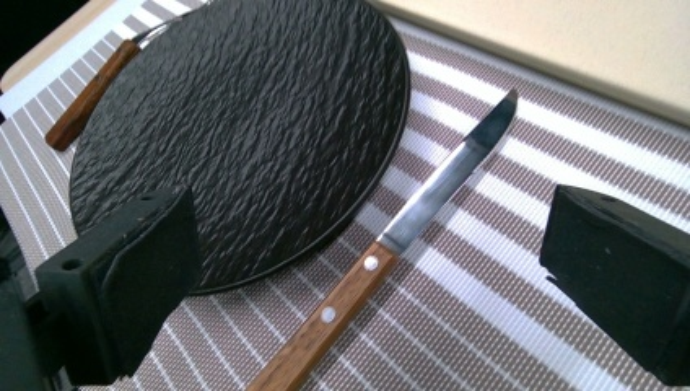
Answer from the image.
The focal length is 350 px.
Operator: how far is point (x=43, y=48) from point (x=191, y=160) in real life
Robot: 32.7cm
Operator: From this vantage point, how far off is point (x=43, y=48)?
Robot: 38.2cm
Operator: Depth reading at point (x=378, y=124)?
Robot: 17.1cm
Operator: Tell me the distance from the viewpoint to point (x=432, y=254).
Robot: 15.5cm
